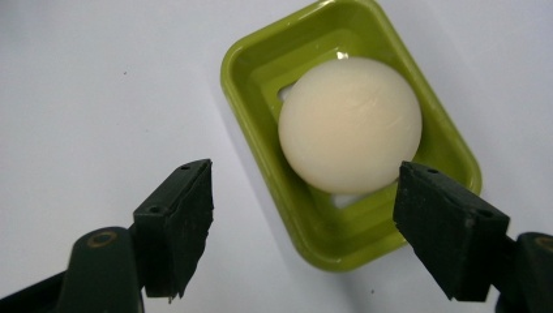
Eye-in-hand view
- Before I do anything, I need to know how wide the round cream soap bar near (350, 120) is.
(a) 134 mm
(b) 63 mm
(c) 30 mm
- (b) 63 mm
- How far does the camera sit from the round cream soap bar near (350, 120)?
(a) 15 mm
(b) 61 mm
(c) 123 mm
(d) 30 mm
- (c) 123 mm
- Please tell me the depth of the green soap dish near (338, 29) as seen from the camera.
(a) 19 mm
(b) 39 mm
(c) 160 mm
(d) 79 mm
- (c) 160 mm
